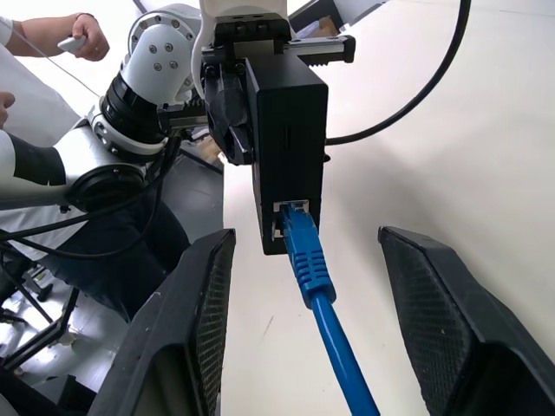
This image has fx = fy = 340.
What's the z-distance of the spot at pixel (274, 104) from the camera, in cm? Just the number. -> 9.9
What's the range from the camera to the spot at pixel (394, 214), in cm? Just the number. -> 25.2
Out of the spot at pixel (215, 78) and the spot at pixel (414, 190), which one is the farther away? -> spot at pixel (414, 190)
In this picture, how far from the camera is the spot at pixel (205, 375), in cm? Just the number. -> 6.4
